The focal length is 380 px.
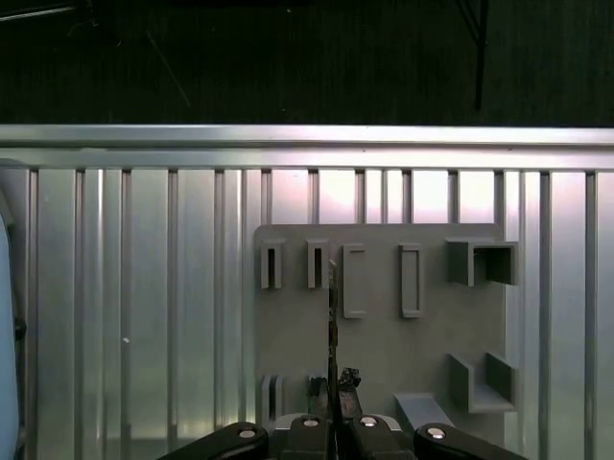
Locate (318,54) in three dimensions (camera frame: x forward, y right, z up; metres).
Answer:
(1.122, 0.040, 0.537)

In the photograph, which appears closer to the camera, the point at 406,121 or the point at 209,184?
the point at 209,184

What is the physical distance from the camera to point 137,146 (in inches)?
12.66

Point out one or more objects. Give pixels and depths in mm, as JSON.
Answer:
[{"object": "grey fixture plate", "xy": [384, 365], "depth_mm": 314}]

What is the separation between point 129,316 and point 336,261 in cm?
18.0

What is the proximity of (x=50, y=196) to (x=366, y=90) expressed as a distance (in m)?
0.982

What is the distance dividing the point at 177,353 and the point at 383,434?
0.251m

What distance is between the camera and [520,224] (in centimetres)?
32.4

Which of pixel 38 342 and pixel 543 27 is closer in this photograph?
pixel 38 342

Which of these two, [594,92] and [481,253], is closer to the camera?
[481,253]

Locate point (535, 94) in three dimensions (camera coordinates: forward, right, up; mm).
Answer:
(1141, 698, 427)

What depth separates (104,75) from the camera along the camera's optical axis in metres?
1.118

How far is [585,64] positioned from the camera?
1.149 metres

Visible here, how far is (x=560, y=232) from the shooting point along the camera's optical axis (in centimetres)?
32.2

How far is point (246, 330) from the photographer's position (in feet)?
1.046

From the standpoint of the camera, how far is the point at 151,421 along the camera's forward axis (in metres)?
0.320

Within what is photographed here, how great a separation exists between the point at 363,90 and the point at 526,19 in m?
0.552

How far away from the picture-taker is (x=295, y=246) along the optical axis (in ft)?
1.028
